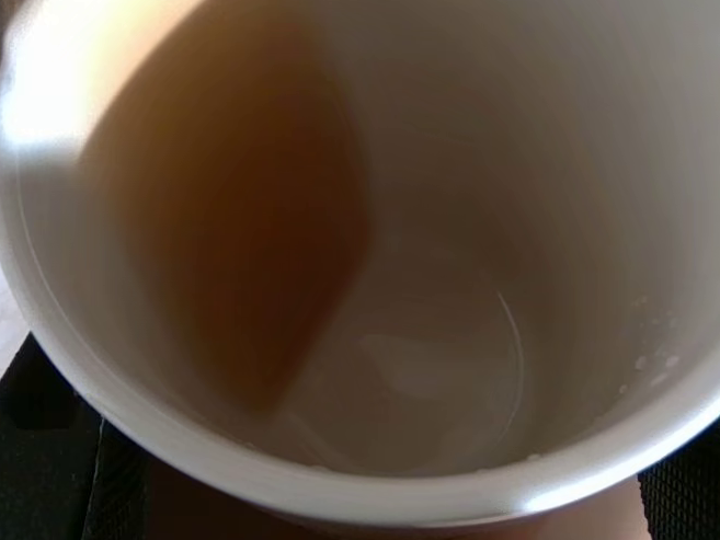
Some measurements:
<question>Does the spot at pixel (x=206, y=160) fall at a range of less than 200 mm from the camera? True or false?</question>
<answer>True</answer>
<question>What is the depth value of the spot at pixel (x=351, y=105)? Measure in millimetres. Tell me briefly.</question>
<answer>Approximately 110 mm.</answer>
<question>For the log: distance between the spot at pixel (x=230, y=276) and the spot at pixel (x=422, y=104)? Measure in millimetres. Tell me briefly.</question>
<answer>That's roughly 42 mm.</answer>
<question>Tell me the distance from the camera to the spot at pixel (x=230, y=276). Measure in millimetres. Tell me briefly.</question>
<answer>About 118 mm.</answer>
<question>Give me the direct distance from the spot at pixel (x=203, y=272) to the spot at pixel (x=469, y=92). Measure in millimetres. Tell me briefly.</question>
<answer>roughly 49 mm</answer>
